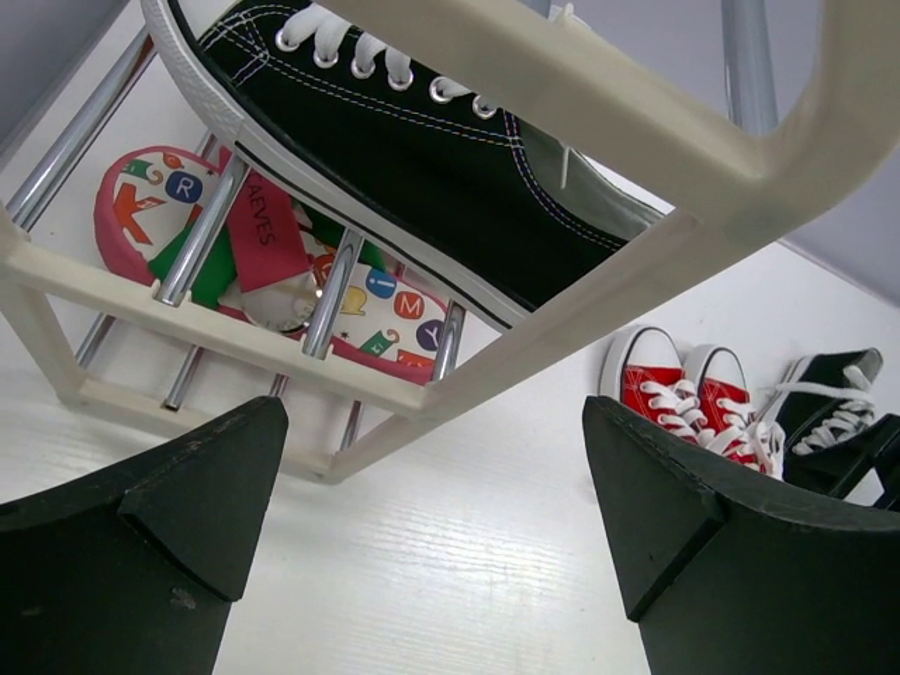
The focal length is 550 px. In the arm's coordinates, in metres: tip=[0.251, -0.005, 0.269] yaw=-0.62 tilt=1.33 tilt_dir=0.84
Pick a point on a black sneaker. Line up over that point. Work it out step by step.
Black sneaker: at (383, 144)
Where the gripper would land: (285, 516)
Offset right in the picture ≈ -0.012 m, ignoring height (the point only appears right of the landing spot because of the viewpoint)
Offset up in the picture ≈ 0.111 m
Picture right, in the arm's axes = (cos(yaw), sin(yaw)) = (cos(-0.62), sin(-0.62)) = (0.814, -0.581)
Picture up, in the arm's axes = (-sin(yaw), cos(yaw)) = (0.581, 0.814)
Move = offset right × picture right + offset up × picture up = -0.012 × (0.814, -0.581) + 0.111 × (0.581, 0.814) = (0.055, 0.097) m
Target = tip + move = (0.251, -0.005) + (0.055, 0.097) = (0.306, 0.092) m
Length of the move = √(0.055² + 0.097²) = 0.112 m
Lined up before the move (within 0.02 m)? 0.112 ≥ 0.02, so no
